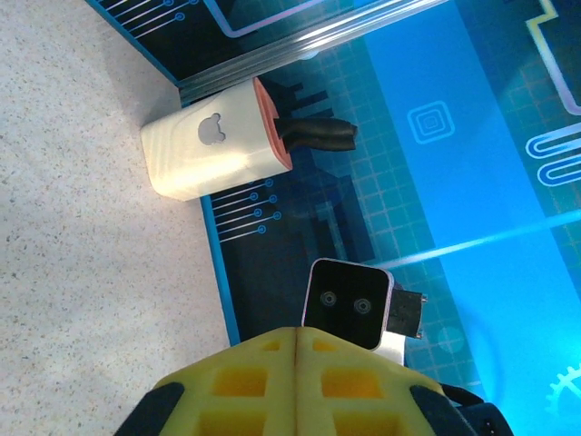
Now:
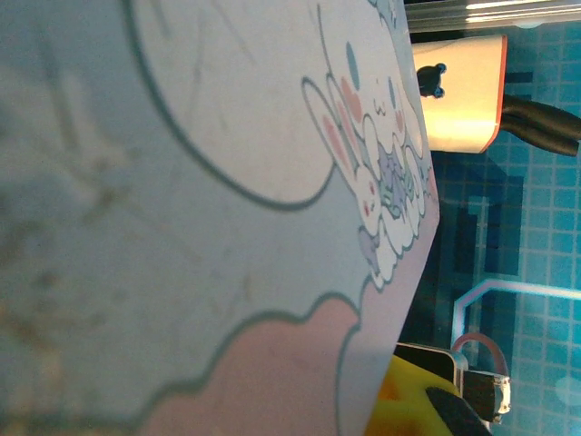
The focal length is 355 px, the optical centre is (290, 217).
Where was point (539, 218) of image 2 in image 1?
[374, 203]
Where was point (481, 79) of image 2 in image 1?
[248, 116]
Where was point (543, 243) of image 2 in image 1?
[384, 223]
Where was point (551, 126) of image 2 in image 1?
[325, 132]
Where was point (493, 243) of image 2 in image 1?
[347, 238]
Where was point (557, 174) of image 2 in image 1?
[373, 163]
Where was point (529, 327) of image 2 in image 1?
hidden
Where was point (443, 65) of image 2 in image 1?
[217, 114]
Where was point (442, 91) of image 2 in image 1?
[224, 134]
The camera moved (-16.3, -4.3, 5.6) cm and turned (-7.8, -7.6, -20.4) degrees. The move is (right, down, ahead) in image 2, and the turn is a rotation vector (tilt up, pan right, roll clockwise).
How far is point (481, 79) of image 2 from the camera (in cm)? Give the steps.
Same point in image 1: (248, 116)
Lens distortion: small
With the camera's turn undone = (248, 116) rotated by (7.8, 7.6, 20.4) degrees = (342, 62)
Disparity in x = 342 - 481 = -139 px
Pixels from centre = 342 - 290 = 52 px
Depth = (focal length * move right - pixels from centre * move ahead) / disparity = (355 * (-16.3) - 52 * 5.6) / (-139) = (-5786.5 - 291.2) / (-139) = -6077.7 / (-139) = 43.7 cm
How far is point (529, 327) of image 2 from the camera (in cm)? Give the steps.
Same point in image 1: hidden, so can't triangulate
Depth ≈ 58.7 cm
